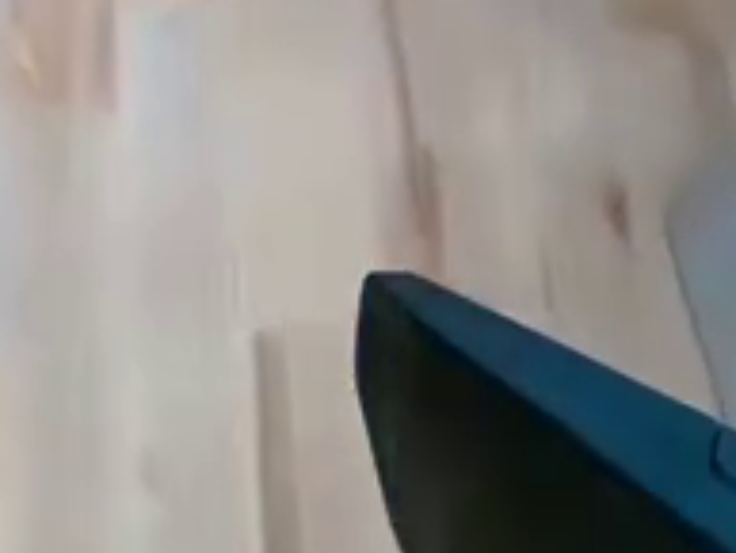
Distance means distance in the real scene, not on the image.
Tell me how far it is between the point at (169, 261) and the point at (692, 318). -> 17.4 cm
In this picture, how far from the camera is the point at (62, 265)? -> 40.9 cm
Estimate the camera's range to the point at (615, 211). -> 46.3 cm
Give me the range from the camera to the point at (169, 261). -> 41.9 cm
